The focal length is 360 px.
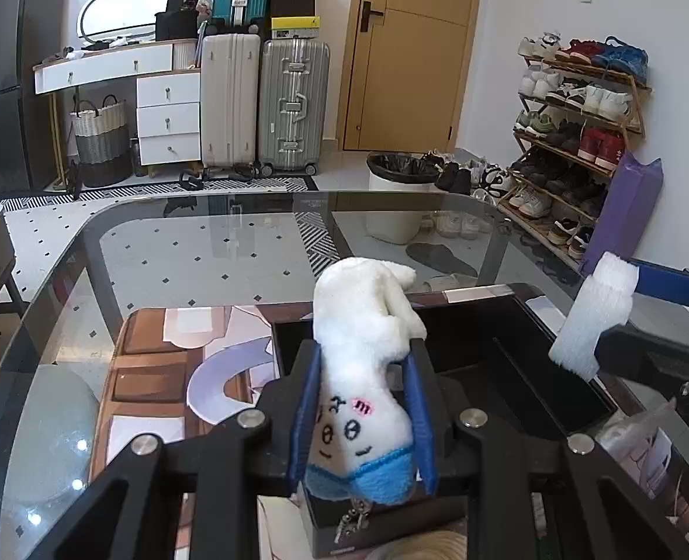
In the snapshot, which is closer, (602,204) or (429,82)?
(602,204)

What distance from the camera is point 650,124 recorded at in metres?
1.02

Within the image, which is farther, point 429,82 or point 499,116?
point 429,82

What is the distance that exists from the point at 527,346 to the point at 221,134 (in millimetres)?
1886

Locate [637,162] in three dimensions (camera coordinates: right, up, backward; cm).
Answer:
(114.9, 44.6, -100.6)

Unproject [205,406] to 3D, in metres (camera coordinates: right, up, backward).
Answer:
(-0.096, -0.088, -0.225)

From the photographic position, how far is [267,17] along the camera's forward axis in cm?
163.4

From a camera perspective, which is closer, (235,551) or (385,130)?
(235,551)

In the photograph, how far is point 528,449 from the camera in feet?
0.23

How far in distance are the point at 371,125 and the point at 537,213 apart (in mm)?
1397

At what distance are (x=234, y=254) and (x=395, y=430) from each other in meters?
0.35

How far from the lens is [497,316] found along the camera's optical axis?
246 mm

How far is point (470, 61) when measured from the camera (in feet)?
7.04

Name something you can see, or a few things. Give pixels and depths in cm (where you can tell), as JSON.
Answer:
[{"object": "printed mat", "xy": [144, 383], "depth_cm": 23.0}, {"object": "black box", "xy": [488, 354], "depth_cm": 26.1}, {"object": "glass table", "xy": [225, 243]}, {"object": "white plush toy", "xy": [363, 366], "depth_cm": 11.0}, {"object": "foam block", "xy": [596, 322]}]

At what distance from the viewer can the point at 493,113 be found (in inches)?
81.44

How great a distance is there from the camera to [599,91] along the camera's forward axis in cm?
105.8

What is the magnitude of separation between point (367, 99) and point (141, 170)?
5.284 feet

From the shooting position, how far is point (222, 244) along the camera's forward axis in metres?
0.42
